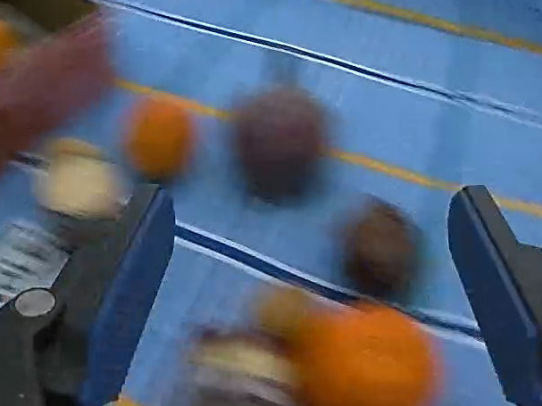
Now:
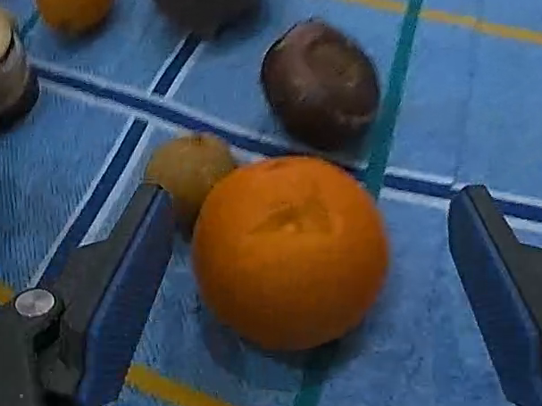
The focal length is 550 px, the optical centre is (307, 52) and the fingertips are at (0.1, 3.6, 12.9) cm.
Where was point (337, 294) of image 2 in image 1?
[394, 398]
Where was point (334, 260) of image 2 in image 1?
[396, 374]
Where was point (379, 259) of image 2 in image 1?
[426, 375]
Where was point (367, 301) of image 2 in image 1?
[418, 405]
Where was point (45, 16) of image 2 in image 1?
[133, 162]
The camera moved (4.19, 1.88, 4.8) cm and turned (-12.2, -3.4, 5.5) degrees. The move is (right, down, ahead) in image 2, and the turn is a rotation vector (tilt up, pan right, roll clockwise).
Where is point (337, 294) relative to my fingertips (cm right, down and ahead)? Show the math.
Same point in image 1: (394, 398)
Lens distortion: too large to triangulate
Depth ≈ 11.0 cm
Right of the camera ≈ 0.6 cm
Down from the camera ≈ 5.2 cm
From the fingertips = (right, down, depth) - fingertips = (0.6, 5.2, 11.0) - (0.1, 3.6, 12.9) = (0.5, 1.6, -1.9) cm
Is that point where the fingertips would close? maybe
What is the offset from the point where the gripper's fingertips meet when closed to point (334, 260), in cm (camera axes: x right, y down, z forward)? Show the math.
Same point in image 1: (396, 374)
Lens distortion: too large to triangulate
Depth ≈ 11.1 cm
Right of the camera ≈ 0.6 cm
Down from the camera ≈ 4.4 cm
From the fingertips = (right, down, depth) - fingertips = (0.6, 4.4, 11.1) - (0.1, 3.6, 12.9) = (0.5, 0.8, -1.8) cm
Is that point where the fingertips would close? yes
